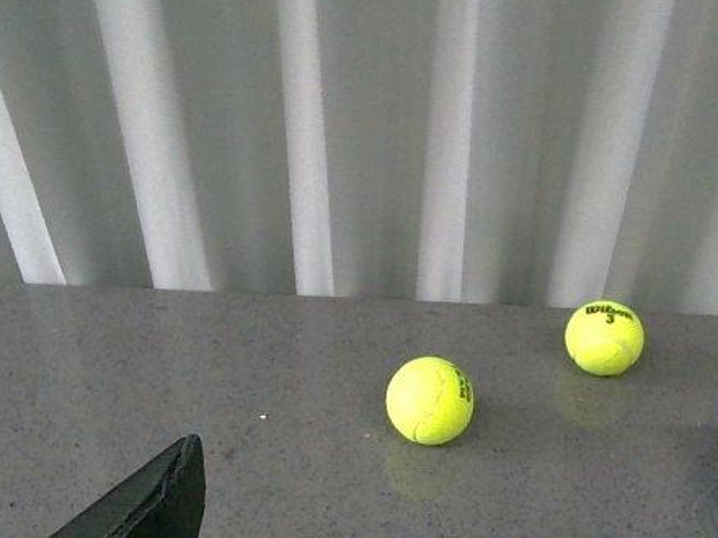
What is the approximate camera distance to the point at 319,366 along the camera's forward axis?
587 millimetres

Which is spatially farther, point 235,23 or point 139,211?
point 139,211

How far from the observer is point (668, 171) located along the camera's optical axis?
2.087 ft

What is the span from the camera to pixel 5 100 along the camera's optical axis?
0.62 m

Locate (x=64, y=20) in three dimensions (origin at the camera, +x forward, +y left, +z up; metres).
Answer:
(0.623, 0.263, 0.222)

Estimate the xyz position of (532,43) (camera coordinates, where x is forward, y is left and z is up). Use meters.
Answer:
(0.589, -0.156, 0.201)

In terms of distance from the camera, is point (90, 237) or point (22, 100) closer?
point (22, 100)

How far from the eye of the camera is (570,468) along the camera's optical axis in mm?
470

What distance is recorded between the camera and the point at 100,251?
734mm

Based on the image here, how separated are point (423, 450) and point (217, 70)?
39.6 cm

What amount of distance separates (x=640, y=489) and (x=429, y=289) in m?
0.32

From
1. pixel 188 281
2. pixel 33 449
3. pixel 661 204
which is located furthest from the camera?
pixel 188 281

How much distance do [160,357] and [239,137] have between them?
0.23 metres

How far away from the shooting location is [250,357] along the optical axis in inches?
23.46

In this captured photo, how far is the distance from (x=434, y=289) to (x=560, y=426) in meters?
0.23

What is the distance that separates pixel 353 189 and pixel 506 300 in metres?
0.21

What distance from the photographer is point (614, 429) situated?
0.51 m

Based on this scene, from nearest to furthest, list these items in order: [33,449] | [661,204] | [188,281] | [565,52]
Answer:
[33,449]
[565,52]
[661,204]
[188,281]

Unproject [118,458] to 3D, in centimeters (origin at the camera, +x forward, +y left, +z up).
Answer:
(47.5, 17.5, -13.9)

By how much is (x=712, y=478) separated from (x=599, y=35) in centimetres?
38.9

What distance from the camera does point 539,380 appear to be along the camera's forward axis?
573 millimetres

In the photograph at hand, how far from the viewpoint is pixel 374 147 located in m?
0.65

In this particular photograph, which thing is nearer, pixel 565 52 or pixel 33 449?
pixel 33 449
